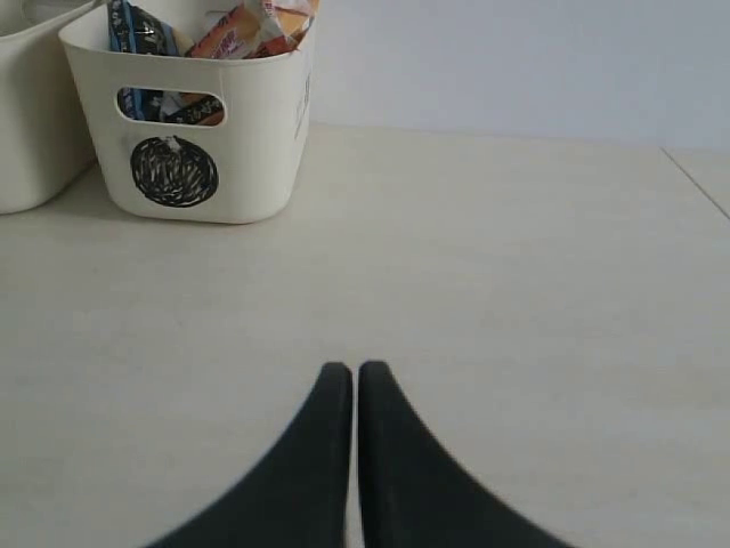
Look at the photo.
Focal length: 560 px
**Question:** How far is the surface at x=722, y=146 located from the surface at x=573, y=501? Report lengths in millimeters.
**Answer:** Around 555 mm, point to point.

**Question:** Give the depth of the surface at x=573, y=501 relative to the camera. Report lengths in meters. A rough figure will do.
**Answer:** Roughly 0.29 m from the viewpoint.

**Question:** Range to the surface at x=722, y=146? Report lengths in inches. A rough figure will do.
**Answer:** 26 in.

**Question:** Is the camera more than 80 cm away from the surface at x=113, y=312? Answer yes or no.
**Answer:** No.

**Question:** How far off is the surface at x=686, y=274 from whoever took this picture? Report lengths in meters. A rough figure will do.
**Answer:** Looks like 0.46 m.

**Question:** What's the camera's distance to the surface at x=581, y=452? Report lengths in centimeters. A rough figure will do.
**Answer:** Looks like 32 cm.

